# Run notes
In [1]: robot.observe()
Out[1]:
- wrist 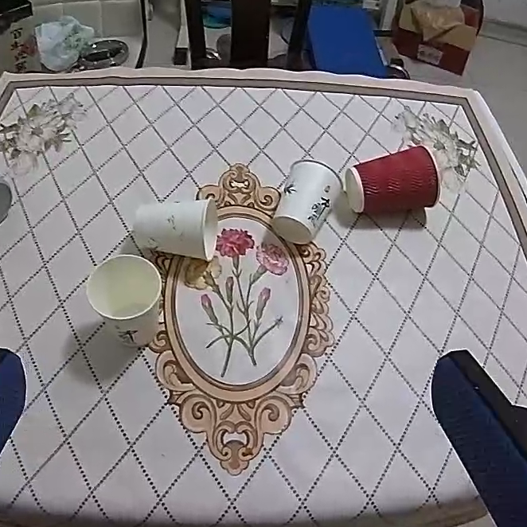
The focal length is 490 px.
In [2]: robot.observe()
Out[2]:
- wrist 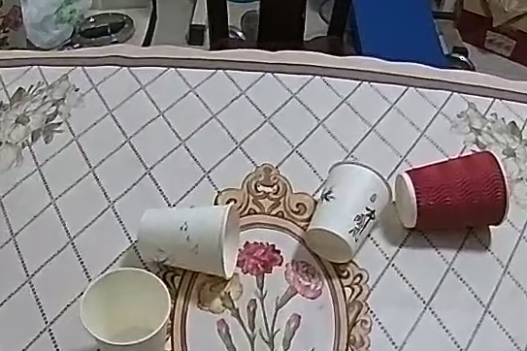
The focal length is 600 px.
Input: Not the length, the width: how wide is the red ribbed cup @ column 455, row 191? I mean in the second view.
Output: 0.079 m
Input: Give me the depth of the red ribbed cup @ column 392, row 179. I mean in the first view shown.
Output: 0.599 m
